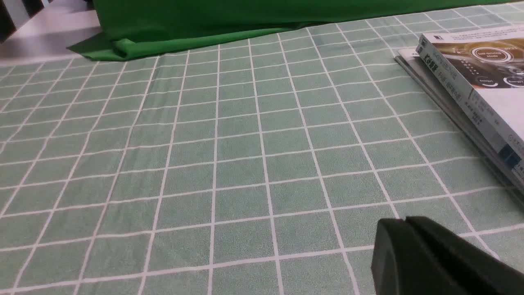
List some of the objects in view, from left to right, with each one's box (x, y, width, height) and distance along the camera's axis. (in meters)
green cloth: [70, 0, 437, 61]; 0.618 m
white cardboard box: [417, 26, 107, 156]; 0.387 m

